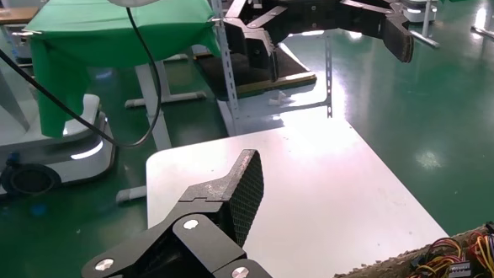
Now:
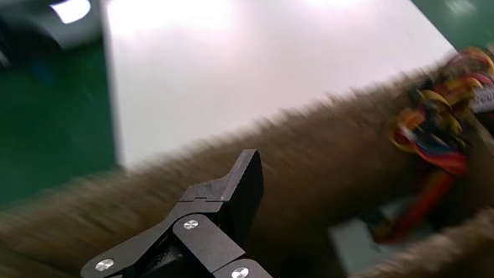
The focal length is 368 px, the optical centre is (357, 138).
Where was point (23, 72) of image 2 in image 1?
[15, 206]
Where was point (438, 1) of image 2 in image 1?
[412, 163]
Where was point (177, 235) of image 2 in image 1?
on the gripper
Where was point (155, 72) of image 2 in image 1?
hidden
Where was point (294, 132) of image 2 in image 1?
out of view
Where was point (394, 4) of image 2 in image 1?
[382, 177]
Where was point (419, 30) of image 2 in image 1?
[402, 200]
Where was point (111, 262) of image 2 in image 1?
on the gripper
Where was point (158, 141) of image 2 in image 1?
out of view
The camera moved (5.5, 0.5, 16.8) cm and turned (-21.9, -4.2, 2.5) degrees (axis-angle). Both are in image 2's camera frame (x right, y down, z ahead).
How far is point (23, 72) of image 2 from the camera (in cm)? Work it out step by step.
Match in image 1: (15, 206)
Lens distortion: small
Without the rotation = (15, 206) rotated by (21.9, 4.2, -2.5) degrees = (63, 77)
Parallax in x = 63 − 23 = 40 px
Pixels from centre = 63 − 357 = -294 px
Depth = (focal length × move right − pixels from centre × move ahead) ÷ parallax = (368 × 5.5 − (-294) × 16.8) ÷ 40 = (2024 − (-4939.2)) ÷ 40 = 6963.2 ÷ 40 = 174.1 cm
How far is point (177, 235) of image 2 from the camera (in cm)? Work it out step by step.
Match in image 1: it moves with the camera, so can't triangulate
Depth by eye ≈ 9.4 cm
